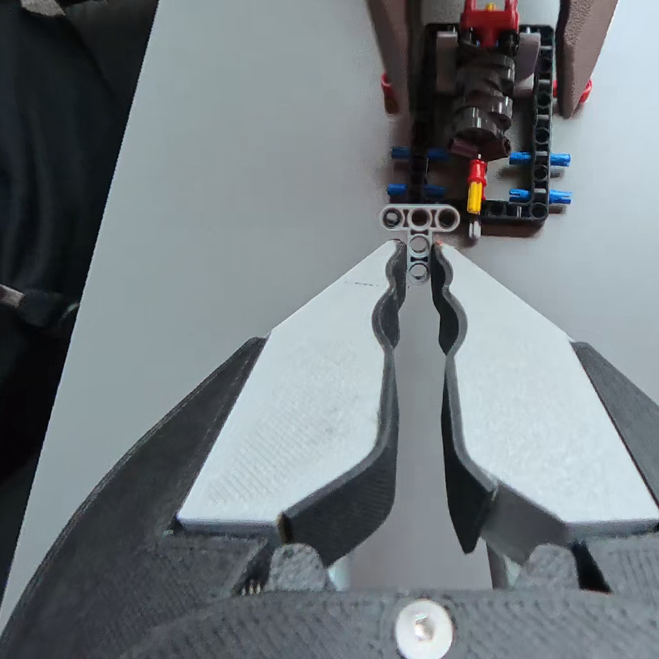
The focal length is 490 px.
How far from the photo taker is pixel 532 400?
0.079m

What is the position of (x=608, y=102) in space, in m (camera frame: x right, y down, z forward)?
(0.117, -0.096, 0.182)

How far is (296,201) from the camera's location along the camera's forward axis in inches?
8.27

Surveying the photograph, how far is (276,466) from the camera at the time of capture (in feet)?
0.248

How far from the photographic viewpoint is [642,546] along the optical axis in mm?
58

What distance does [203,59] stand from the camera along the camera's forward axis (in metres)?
0.236

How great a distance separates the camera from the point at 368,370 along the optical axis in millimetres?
90

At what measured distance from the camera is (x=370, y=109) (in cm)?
20.9

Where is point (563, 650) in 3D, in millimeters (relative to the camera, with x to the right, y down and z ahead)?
(23, 32, 47)

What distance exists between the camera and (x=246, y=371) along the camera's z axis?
0.093m

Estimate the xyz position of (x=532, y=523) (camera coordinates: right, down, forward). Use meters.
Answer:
(0.027, 0.026, 0.064)

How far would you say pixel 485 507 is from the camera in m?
0.069

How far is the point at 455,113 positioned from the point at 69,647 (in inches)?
6.88
